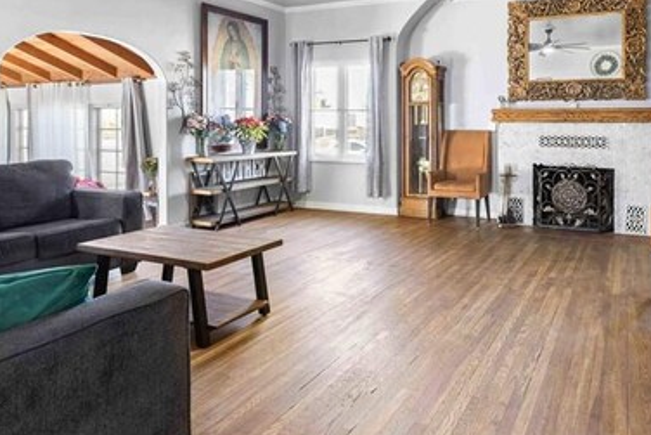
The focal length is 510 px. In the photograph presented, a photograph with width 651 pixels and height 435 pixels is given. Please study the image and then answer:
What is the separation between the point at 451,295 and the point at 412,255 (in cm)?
109

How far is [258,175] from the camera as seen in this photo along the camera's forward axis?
6.87 m

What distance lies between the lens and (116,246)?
3.27m

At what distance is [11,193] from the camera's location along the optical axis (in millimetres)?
4049

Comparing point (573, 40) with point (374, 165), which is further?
point (374, 165)

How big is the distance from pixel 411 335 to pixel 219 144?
3.97 metres

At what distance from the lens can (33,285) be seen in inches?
63.1

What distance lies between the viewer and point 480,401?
2.21m

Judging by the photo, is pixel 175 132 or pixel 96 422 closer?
pixel 96 422

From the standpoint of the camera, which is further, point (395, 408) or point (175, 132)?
point (175, 132)

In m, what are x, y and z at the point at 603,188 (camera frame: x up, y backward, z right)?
(0.30, -5.18, 3.02)

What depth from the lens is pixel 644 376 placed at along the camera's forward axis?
2271mm

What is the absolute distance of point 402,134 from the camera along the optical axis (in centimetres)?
641

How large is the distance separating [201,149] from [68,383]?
4.76 m

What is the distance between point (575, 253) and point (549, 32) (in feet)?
8.57

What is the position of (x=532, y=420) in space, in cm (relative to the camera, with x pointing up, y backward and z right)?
(-80, -204, 83)

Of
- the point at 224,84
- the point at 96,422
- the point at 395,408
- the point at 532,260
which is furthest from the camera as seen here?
the point at 224,84

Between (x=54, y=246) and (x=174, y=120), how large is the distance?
231 cm

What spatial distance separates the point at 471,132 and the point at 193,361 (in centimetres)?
434

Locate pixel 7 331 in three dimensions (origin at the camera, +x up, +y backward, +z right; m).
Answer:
(-0.28, -1.52, -0.79)

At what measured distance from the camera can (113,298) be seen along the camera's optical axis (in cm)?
171

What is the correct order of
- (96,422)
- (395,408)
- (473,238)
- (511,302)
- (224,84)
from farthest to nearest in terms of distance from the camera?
1. (224,84)
2. (473,238)
3. (511,302)
4. (395,408)
5. (96,422)

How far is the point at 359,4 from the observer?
253 inches
